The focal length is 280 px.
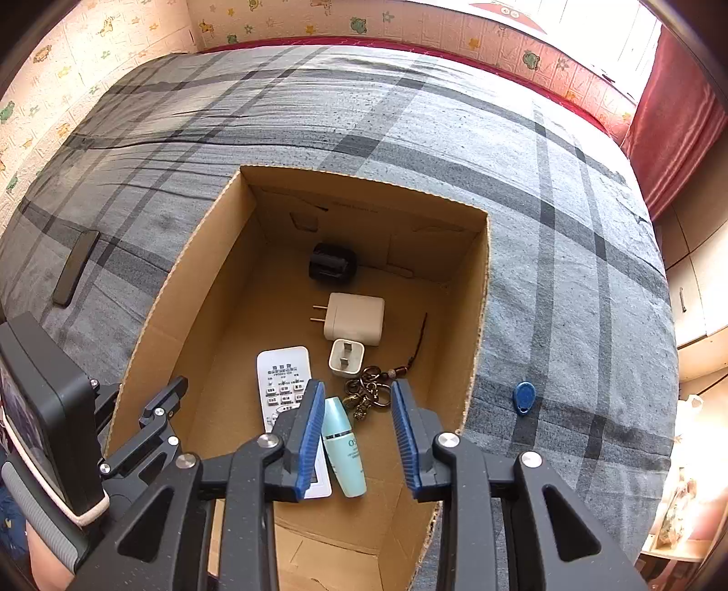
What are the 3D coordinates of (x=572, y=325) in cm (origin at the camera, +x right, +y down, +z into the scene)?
(25.7, 1.2, 26.7)

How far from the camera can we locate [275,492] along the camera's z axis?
0.06 meters

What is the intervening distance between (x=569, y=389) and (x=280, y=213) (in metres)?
0.36

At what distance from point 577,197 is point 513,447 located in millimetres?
433

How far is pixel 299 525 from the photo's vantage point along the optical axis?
197mm

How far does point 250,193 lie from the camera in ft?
0.74

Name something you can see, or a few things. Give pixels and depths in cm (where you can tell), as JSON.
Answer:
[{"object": "black cylinder", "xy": [332, 264], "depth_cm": 25.7}, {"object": "blue key fob", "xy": [523, 398], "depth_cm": 23.8}, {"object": "keyring", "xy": [369, 393]}, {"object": "large white charger", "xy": [355, 318], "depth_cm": 24.1}, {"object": "small white plug", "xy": [347, 359], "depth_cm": 22.2}, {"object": "white remote", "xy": [282, 378], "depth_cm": 22.4}]

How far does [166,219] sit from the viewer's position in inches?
12.79

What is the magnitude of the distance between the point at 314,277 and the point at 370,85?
1.611 ft

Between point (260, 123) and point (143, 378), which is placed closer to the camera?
point (143, 378)

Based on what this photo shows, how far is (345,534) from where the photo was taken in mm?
194

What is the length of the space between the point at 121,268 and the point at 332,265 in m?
0.32

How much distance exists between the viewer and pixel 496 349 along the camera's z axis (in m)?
0.26

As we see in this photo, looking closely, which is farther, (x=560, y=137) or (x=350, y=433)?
(x=560, y=137)

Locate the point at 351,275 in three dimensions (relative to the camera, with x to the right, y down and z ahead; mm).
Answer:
(-7, -38, 267)

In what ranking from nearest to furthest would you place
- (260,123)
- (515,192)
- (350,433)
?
(350,433)
(515,192)
(260,123)

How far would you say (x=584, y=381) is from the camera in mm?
241

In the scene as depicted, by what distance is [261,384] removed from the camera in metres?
0.22
